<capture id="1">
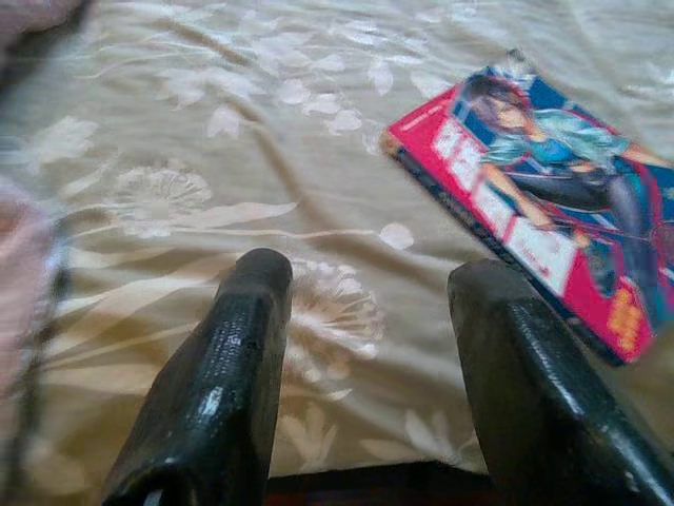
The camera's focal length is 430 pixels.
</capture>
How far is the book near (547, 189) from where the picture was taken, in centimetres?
27.9 centimeters
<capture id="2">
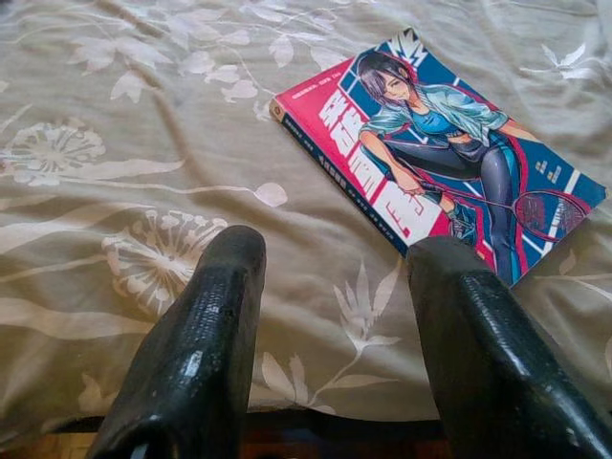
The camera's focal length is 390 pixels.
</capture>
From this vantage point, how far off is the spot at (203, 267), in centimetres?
8.0 centimeters
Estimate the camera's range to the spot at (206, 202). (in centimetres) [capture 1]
25.2 centimeters
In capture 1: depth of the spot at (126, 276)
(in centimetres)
22.3 centimeters
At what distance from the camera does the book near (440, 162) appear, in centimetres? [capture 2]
27.1 centimeters
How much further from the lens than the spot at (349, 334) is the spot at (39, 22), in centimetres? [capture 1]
5.0 centimeters
